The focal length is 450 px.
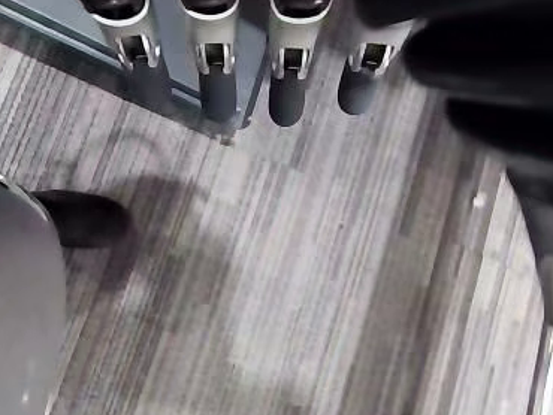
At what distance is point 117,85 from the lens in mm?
585

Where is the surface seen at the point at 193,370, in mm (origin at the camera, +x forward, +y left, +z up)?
(608, 112, -222)

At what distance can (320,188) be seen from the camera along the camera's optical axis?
703 millimetres

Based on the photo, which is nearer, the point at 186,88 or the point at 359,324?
the point at 186,88

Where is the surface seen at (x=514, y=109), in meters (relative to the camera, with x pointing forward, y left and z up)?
(0.071, -0.037, 0.015)

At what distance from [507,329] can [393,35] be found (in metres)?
0.871

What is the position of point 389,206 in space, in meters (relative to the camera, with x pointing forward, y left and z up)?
(0.753, -0.186, 0.001)

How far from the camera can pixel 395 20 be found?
0.239ft

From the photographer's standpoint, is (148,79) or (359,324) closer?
(148,79)

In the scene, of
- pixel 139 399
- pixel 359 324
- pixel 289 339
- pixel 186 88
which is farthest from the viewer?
pixel 359 324

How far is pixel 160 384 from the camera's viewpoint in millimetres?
589

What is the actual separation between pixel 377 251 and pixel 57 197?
0.477 metres

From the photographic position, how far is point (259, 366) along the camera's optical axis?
2.119ft

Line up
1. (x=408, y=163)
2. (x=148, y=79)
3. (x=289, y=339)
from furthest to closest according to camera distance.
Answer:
(x=408, y=163)
(x=289, y=339)
(x=148, y=79)

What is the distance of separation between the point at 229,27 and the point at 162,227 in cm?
49.5

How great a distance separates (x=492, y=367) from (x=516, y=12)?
906mm

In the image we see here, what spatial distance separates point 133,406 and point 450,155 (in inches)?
25.47

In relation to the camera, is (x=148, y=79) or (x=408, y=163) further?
(x=408, y=163)

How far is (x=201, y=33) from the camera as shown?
135mm

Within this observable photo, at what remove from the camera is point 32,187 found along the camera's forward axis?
542 mm

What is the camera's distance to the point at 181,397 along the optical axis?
59.9cm

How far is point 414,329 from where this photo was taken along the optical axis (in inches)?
29.98

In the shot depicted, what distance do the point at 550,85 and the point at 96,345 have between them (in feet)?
1.950
